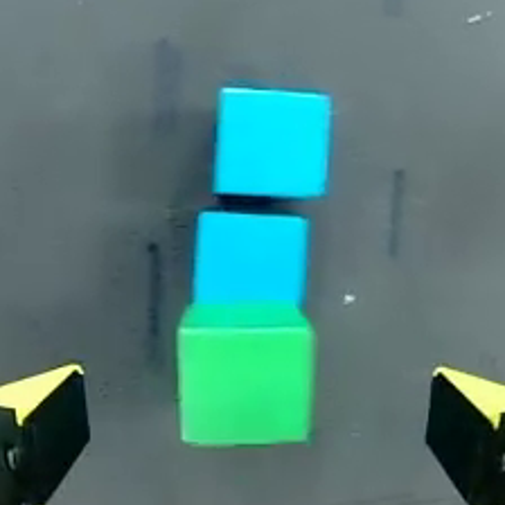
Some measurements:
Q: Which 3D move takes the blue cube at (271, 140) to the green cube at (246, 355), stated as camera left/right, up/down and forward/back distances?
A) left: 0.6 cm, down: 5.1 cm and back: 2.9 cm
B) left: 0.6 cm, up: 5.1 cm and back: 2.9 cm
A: A) left: 0.6 cm, down: 5.1 cm and back: 2.9 cm
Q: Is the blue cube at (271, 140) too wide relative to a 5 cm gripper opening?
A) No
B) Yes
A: A) No
